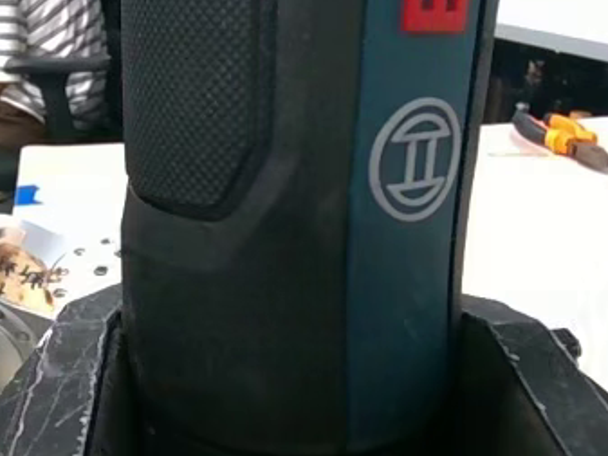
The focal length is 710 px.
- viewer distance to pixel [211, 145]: 61 millimetres
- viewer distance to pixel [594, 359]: 356 millimetres
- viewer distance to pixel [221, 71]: 60 millimetres
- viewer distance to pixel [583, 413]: 66 millimetres
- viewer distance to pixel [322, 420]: 68 millimetres
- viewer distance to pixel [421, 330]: 69 millimetres
